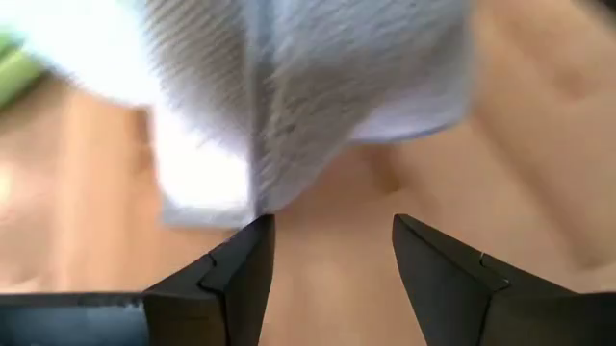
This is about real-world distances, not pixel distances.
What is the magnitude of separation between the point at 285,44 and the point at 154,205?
0.119 metres

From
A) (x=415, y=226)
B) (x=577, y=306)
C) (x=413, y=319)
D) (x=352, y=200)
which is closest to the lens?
(x=577, y=306)

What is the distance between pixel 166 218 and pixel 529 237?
163 millimetres

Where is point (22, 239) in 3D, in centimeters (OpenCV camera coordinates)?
(-15.1, 3.4, 16.2)

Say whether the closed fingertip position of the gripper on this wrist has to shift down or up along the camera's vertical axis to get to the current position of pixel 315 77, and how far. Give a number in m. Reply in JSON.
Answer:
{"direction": "up", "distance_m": 0.046}

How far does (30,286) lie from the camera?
14.9 cm

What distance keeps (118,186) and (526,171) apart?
0.661ft

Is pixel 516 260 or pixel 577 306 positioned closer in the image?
pixel 577 306

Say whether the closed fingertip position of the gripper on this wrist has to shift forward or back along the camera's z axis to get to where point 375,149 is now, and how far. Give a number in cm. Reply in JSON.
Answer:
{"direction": "forward", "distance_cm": 4.4}

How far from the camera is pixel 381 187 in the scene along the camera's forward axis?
144 mm

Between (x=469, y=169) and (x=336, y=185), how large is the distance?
0.200ft

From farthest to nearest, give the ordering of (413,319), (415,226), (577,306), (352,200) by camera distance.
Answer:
(352,200)
(413,319)
(415,226)
(577,306)

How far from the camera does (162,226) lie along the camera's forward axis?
15.3cm

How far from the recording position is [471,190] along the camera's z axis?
137 millimetres

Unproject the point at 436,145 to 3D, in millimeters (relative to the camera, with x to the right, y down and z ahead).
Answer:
(61, -14, 149)

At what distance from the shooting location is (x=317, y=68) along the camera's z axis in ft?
0.277

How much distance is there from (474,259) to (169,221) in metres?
0.135

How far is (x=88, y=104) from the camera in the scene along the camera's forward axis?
199 mm

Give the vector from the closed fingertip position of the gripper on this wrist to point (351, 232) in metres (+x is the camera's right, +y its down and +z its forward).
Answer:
(0.008, 0.006, 0.028)

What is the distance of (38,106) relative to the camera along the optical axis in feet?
0.673

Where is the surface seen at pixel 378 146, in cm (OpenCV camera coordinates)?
(3.4, -1.4, 15.4)

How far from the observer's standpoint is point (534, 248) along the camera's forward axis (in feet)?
0.404

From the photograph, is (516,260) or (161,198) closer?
(516,260)

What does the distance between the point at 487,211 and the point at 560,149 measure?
47mm

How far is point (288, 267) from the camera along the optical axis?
0.442 feet

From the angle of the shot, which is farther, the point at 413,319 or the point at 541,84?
the point at 541,84

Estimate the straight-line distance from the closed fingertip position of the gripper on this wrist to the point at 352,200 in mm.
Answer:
36
